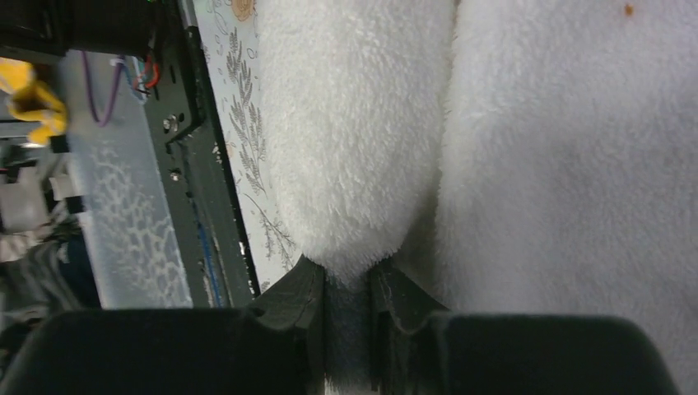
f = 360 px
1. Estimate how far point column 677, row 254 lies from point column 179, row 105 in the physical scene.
12 in
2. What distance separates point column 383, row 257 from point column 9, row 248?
44 in
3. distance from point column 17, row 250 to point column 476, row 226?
45 in
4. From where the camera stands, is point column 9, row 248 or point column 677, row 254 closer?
Point column 677, row 254
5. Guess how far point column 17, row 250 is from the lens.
34 in
